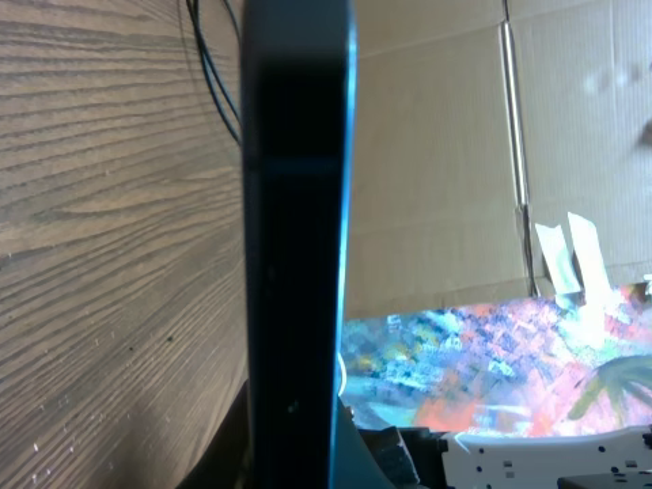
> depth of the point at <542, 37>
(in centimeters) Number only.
92.8
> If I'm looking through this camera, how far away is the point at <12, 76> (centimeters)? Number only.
18.0
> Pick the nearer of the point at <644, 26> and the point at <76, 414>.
point at <76, 414>
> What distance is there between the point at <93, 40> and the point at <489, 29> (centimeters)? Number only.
89.5
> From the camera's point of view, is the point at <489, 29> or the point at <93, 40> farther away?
point at <489, 29>
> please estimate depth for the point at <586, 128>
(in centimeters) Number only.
96.9
